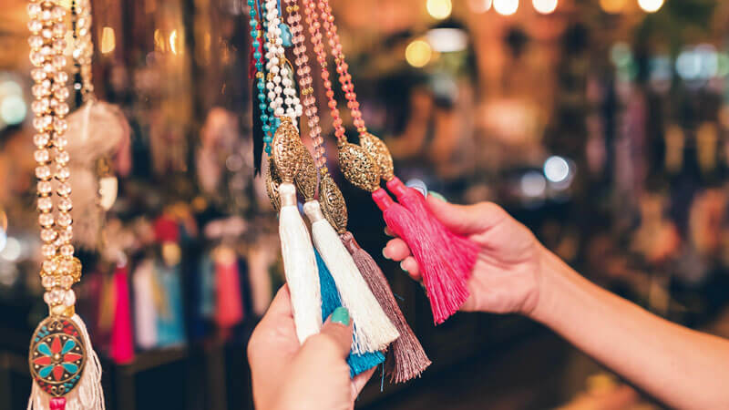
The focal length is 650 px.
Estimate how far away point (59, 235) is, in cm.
34.9
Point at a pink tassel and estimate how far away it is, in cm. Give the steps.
Pixel: (407, 342)
Edge pixels: (349, 232), (416, 376)
Span in the image = sqrt((416 - 349)**2 + (376 - 232)**2) = 159 px
True span ~ 9.7 cm
Distance from the camera = focal length * true span / span in the image = 650 * 9.7 / 159 = 39.7 cm
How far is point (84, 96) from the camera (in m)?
0.438
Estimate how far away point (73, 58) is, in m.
0.427
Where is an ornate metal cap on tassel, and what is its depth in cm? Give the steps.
Pixel: (287, 150)
Edge pixels: (285, 117), (288, 181)
Span in the image = sqrt((288 - 285)**2 + (181 - 117)**2) = 64 px
True span ~ 3.7 cm
Distance from the camera = focal length * true span / span in the image = 650 * 3.7 / 64 = 37.6 cm
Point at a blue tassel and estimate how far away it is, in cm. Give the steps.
Pixel: (330, 307)
Edge pixels: (314, 250), (366, 370)
Span in the image = sqrt((366 - 314)**2 + (370 - 250)**2) = 131 px
True span ~ 7.7 cm
Distance from the camera = focal length * true span / span in the image = 650 * 7.7 / 131 = 38.2 cm
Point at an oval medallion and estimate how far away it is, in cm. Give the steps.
Pixel: (56, 355)
Edge pixels: (56, 316), (56, 396)
Span in the image = 396 - 316 = 80 px
True span ~ 4.2 cm
Distance from the camera = focal length * true span / span in the image = 650 * 4.2 / 80 = 34.1 cm
